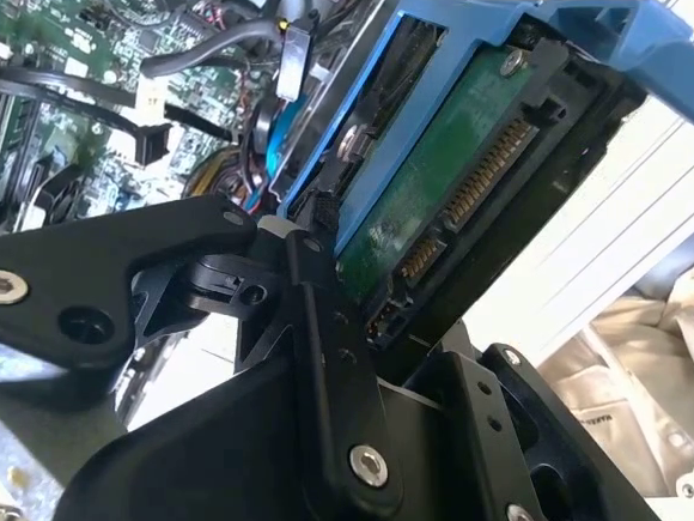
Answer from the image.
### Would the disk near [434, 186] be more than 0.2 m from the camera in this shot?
nope

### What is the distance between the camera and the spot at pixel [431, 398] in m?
0.101

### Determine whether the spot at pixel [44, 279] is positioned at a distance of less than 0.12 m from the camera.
yep

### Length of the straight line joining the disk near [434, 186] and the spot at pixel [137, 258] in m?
0.063

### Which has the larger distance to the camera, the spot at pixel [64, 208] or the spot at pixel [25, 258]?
spot at pixel [64, 208]

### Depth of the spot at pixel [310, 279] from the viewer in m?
0.100

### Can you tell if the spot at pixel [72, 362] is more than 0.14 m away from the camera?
nope

